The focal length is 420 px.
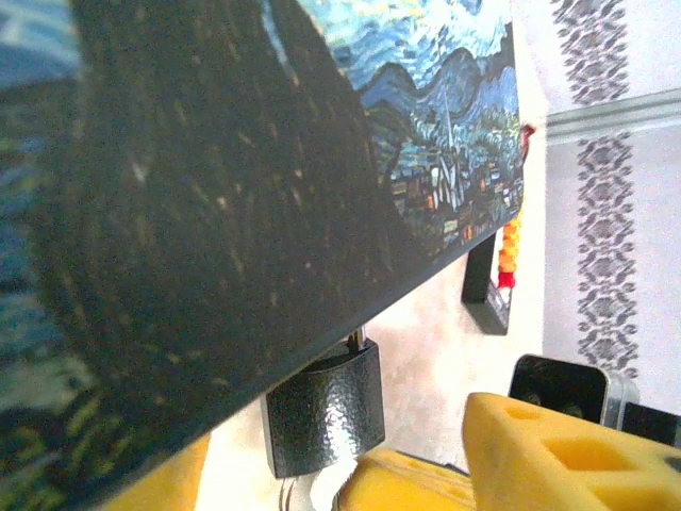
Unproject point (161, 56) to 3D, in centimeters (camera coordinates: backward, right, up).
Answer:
(-4.6, -1.9, 2.3)

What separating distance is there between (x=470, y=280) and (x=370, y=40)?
0.265 meters

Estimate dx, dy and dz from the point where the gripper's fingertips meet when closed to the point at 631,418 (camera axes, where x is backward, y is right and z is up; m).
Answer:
(-0.058, 0.109, -0.025)

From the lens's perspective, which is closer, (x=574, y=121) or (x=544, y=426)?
(x=544, y=426)

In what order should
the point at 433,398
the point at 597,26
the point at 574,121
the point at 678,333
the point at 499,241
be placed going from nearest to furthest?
the point at 433,398 < the point at 499,241 < the point at 597,26 < the point at 678,333 < the point at 574,121

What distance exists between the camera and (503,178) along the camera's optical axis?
4.68 inches

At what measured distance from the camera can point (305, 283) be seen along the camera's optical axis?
0.062 metres

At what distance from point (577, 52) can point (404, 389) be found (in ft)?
1.803

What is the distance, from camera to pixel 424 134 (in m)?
0.085

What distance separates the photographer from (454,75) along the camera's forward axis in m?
0.095

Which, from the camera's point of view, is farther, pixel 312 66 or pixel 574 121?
pixel 574 121

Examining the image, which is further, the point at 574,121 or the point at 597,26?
the point at 574,121

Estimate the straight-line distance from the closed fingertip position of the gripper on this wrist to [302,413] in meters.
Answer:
0.017

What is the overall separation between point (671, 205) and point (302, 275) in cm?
71.8

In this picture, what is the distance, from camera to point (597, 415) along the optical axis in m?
0.156

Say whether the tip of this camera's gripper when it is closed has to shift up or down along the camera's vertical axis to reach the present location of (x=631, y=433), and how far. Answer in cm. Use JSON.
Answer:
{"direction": "down", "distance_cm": 2.9}

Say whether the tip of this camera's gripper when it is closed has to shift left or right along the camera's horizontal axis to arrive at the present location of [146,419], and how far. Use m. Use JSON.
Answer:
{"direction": "left", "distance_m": 0.021}

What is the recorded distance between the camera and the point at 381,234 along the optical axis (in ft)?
0.246

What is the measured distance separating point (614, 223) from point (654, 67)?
8.43 inches

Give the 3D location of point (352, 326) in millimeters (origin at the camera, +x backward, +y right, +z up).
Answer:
(-70, 3, -11)

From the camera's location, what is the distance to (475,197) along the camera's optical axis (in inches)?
4.12

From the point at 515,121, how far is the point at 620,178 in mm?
642

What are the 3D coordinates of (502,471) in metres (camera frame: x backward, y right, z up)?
(-0.074, 0.030, -0.038)

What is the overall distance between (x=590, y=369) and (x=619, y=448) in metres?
0.114

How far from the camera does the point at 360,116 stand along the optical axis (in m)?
0.070

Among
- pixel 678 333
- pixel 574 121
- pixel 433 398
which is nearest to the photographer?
pixel 433 398

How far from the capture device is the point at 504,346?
0.409 meters
